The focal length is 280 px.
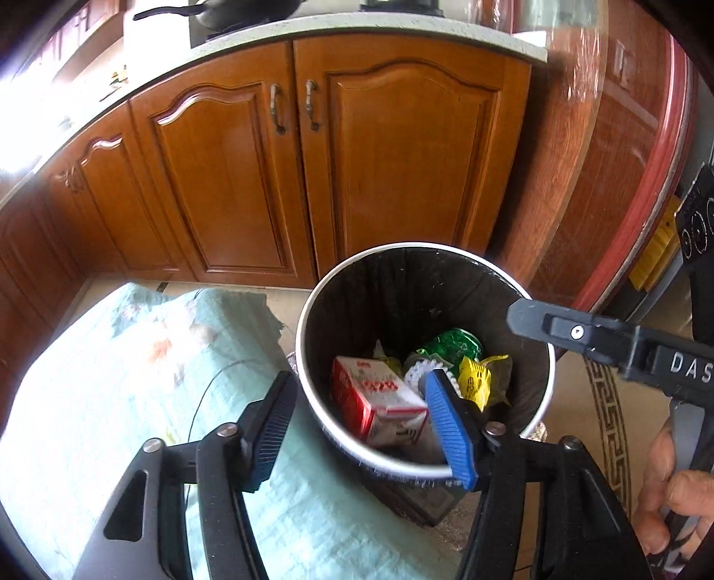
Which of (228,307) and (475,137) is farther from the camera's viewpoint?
(475,137)

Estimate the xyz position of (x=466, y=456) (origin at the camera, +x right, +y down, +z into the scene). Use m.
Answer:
(0.031, 0.044, 0.068)

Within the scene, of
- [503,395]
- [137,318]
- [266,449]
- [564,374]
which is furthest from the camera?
[564,374]

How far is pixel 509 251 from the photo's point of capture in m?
0.688

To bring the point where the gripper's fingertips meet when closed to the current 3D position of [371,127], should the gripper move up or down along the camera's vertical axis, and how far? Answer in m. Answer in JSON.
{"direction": "up", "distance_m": 0.401}

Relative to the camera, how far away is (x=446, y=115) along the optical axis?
453 mm

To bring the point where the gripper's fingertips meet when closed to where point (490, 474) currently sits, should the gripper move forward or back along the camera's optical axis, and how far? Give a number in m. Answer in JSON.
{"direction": "back", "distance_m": 0.073}

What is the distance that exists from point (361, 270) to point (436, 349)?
12.5 cm

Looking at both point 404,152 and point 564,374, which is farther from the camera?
point 564,374

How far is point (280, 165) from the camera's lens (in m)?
0.579

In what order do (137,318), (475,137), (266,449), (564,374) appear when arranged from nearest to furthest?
1. (266,449)
2. (137,318)
3. (475,137)
4. (564,374)

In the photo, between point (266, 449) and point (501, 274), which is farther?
point (501, 274)

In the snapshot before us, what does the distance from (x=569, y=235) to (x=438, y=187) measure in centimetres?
31.6

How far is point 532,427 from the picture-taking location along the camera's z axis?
6.16 inches

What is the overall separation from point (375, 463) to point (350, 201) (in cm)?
60.3

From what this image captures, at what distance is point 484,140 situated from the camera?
47.8 cm

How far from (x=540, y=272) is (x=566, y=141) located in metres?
0.314

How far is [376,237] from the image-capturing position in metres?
0.716

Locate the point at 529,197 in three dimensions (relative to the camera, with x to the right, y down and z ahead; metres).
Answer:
(0.425, -0.267, 0.566)

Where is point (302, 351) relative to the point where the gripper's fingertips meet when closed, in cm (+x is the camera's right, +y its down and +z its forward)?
(-4.0, -0.1, 6.3)

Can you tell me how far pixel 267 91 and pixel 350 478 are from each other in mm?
660

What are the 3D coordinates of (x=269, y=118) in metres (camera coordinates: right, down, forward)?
(-0.196, -0.402, 0.485)

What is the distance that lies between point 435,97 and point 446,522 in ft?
2.544

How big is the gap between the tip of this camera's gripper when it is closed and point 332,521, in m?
0.109

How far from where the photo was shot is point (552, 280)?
1.666 feet

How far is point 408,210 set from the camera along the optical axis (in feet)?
2.111

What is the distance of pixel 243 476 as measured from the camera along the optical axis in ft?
0.203
